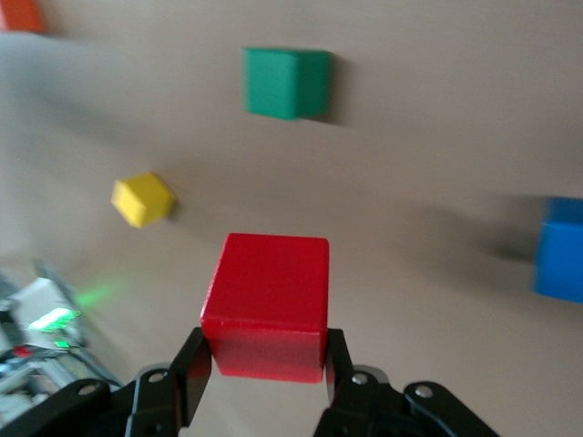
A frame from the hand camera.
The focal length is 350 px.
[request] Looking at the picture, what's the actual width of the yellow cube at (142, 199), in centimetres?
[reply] Roughly 7.0 centimetres
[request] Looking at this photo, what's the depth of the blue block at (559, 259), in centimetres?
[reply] Roughly 19.8 centimetres
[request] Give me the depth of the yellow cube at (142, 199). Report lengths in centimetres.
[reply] Roughly 45.2 centimetres
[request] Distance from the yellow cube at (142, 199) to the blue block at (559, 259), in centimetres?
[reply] Roughly 43.2 centimetres
